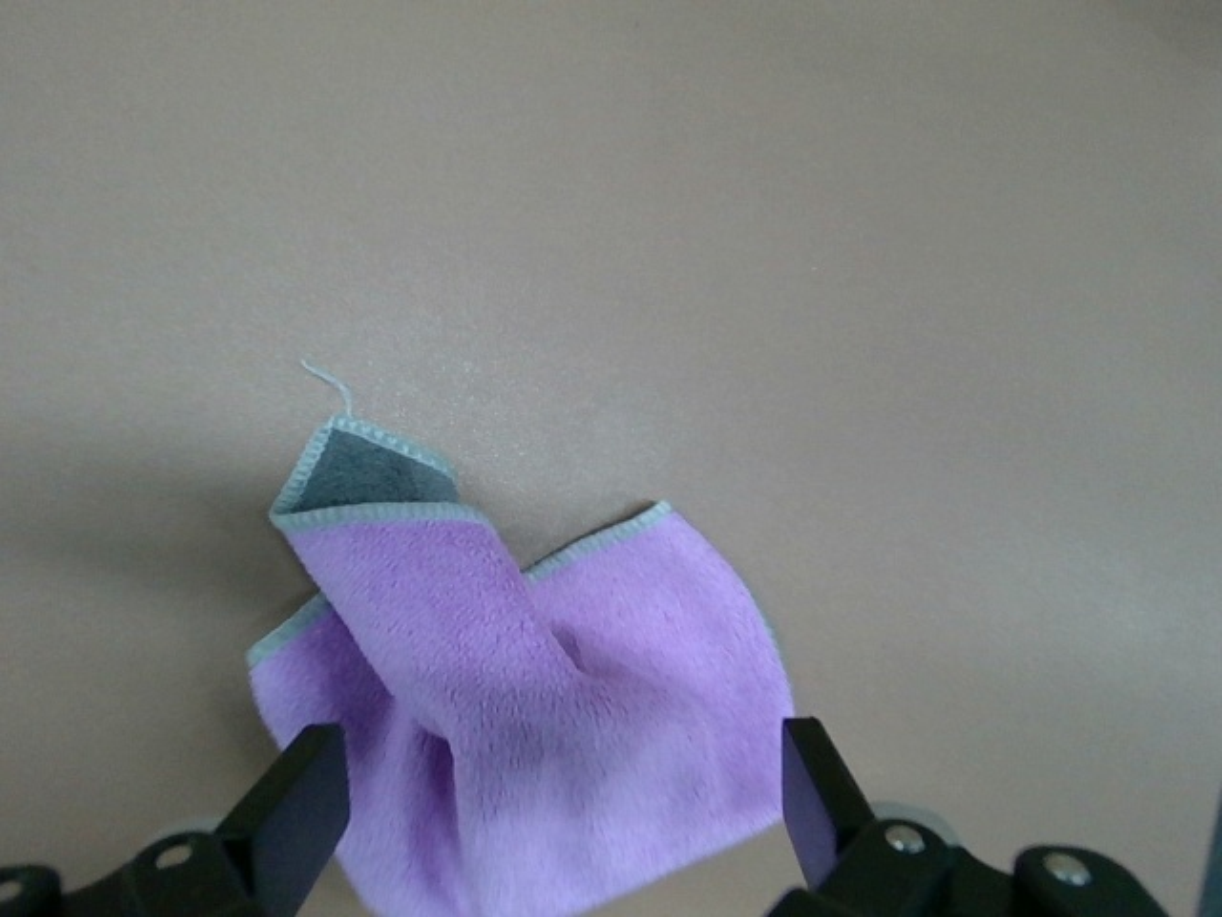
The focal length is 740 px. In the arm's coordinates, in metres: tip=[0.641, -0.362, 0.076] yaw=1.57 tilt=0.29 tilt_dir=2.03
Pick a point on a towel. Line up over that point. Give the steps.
Towel: at (526, 726)
Where the gripper would land: (528, 667)
Offset right in the picture ≈ -0.001 m
Offset up in the picture ≈ -0.018 m
Picture right, in the arm's axes = (cos(yaw), sin(yaw)) = (cos(1.57), sin(1.57)) = (0.001, 1.000)
Picture up, in the arm's axes = (-sin(yaw), cos(yaw)) = (-1.000, 0.001)
Move = offset right × picture right + offset up × picture up = -0.001 × (0.001, 1.000) + (-0.018) × (-1.000, 0.001) = (0.018, -0.001) m
Target = tip + move = (0.641, -0.362) + (0.018, -0.001) = (0.659, -0.363) m
Length of the move = √(0.018² + (-0.001)²) = 0.018 m
Lined up to begin with (within 0.02 m)? 0.018 < 0.02, so yes
